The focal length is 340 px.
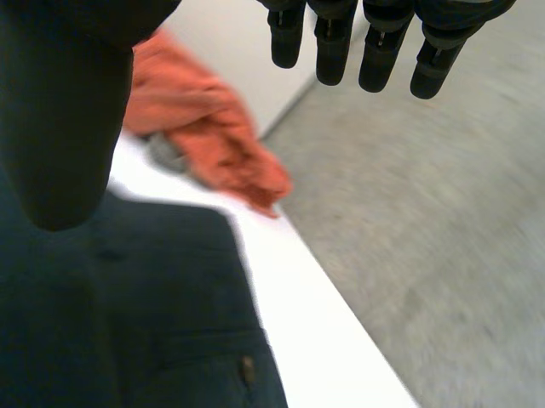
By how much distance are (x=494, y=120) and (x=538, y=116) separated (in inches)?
2.54

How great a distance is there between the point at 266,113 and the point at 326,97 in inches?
6.67

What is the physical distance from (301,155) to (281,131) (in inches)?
4.90

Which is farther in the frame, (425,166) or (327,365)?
(425,166)

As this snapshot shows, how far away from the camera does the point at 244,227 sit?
607 mm

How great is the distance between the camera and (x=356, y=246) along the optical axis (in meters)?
0.716

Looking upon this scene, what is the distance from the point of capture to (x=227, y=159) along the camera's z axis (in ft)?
1.980

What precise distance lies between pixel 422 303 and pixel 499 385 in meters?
0.155

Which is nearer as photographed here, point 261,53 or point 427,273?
point 427,273

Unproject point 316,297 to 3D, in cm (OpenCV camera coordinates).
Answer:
(8.3, 17.2, 59.5)

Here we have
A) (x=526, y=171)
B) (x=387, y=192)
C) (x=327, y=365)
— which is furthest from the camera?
(x=387, y=192)

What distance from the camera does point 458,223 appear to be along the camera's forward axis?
60.6cm

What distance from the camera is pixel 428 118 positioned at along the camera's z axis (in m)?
0.699

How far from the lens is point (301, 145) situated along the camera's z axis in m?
0.901

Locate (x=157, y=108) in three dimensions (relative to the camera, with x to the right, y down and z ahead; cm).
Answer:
(-17.1, -14.3, 51.4)

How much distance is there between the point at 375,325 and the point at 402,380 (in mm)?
101

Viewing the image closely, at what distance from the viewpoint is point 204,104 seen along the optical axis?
523mm

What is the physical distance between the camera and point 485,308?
21.38 inches

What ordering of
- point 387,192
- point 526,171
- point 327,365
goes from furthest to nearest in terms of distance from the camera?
point 387,192
point 526,171
point 327,365

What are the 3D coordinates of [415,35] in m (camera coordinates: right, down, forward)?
(0.343, -0.390, 0.779)

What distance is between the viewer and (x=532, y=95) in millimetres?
592

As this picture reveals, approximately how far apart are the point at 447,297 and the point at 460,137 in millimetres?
308

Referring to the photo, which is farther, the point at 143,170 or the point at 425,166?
the point at 425,166
